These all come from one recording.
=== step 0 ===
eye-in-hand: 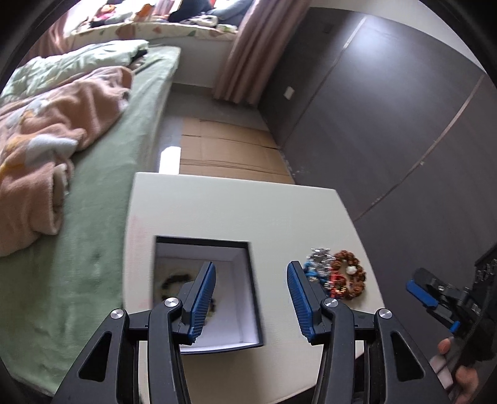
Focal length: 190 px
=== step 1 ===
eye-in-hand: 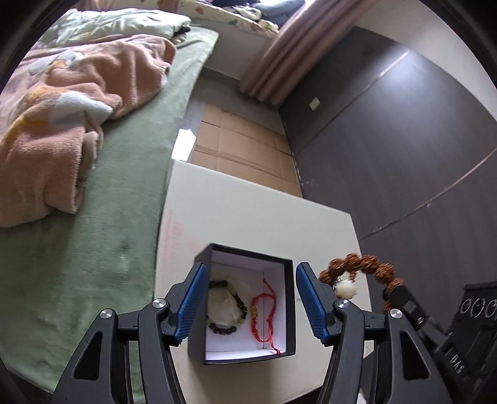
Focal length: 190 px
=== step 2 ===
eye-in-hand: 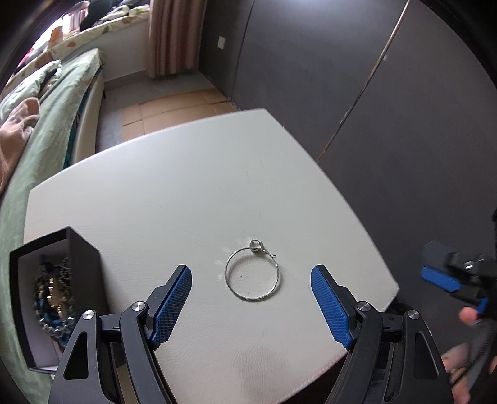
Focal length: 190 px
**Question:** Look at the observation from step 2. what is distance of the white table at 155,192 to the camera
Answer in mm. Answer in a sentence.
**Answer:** The distance between the lens and the white table at 155,192 is 192 millimetres.

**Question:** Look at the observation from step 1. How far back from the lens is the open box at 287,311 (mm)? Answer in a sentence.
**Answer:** From where the picture was taken, the open box at 287,311 is about 197 millimetres away.

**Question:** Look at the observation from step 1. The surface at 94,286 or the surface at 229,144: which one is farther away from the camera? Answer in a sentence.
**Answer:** Comparing how far the surface at 94,286 and the surface at 229,144 are from the camera, the farther is the surface at 229,144.

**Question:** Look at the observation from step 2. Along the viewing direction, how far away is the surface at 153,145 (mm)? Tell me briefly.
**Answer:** The scene depth at the surface at 153,145 is 224 millimetres.

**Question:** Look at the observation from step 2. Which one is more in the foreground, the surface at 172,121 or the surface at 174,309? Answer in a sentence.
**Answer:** Of the surface at 172,121 and the surface at 174,309, the camera is closer to the surface at 174,309.

